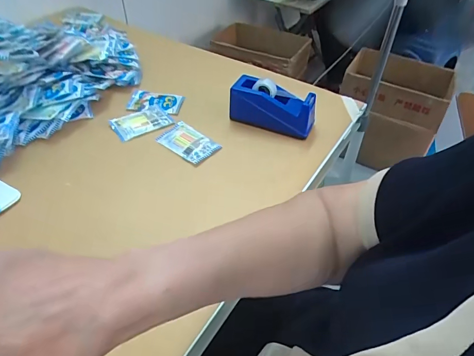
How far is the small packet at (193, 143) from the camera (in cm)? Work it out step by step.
Edge pixels: (156, 139), (221, 147)
True size ≈ 11.5 cm
Size in pixels = √((221 - 156)² + (147 - 139)²) = 65 px
Focal length ≈ 350 px
Distance = focal length · true size / size in pixels = 350 · 11.5 / 65 = 61.9 cm
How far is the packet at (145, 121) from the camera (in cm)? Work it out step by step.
Edge pixels: (114, 132), (168, 114)
True size ≈ 10.4 cm
Size in pixels = √((168 - 114)² + (132 - 114)²) = 57 px
Distance = focal length · true size / size in pixels = 350 · 10.4 / 57 = 63.9 cm
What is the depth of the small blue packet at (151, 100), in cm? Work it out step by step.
Edge pixels: (128, 100), (181, 105)
True size ≈ 10.4 cm
Size in pixels = √((181 - 128)² + (105 - 100)²) = 53 px
Distance = focal length · true size / size in pixels = 350 · 10.4 / 53 = 68.7 cm
